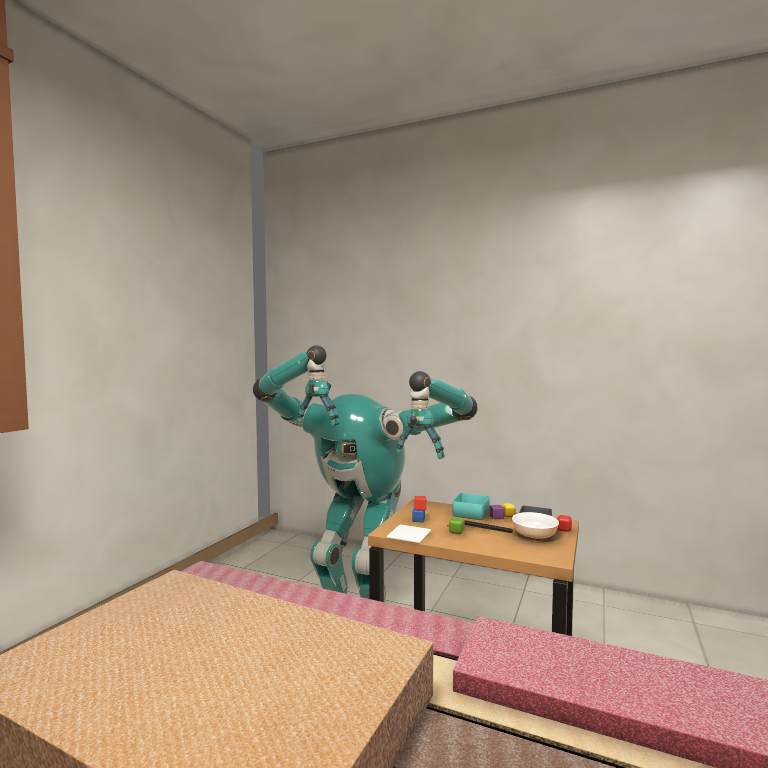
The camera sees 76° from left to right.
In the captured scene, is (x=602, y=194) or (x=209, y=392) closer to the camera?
(x=602, y=194)

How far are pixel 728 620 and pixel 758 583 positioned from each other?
0.789 feet

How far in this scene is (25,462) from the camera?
6.614 ft

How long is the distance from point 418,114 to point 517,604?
9.165 feet

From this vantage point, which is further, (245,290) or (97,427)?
(245,290)

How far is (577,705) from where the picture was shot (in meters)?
0.883

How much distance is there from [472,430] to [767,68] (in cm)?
225.2

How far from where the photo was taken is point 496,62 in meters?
2.355

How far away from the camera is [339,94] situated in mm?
2650

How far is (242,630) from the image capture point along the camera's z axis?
1002mm

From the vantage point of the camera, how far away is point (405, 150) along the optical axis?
9.879 feet

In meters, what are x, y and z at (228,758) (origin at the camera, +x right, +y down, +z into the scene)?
(-0.219, 0.527, 0.689)

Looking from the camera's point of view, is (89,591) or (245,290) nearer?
(89,591)

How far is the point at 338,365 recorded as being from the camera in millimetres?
3303

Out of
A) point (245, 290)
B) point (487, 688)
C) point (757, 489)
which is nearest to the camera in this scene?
point (487, 688)

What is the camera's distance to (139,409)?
250.8 cm

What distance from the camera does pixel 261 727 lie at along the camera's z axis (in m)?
0.746

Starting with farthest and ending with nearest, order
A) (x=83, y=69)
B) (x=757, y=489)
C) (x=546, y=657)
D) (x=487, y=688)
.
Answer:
(x=757, y=489)
(x=83, y=69)
(x=546, y=657)
(x=487, y=688)

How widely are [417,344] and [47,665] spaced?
2444 mm

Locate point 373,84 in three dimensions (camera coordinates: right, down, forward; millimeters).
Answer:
(-55, -1558, 2550)

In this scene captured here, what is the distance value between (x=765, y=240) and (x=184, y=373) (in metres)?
3.035

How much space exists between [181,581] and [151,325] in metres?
1.719

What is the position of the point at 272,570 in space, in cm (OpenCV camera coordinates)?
(-67.0, 112.1, 294.8)
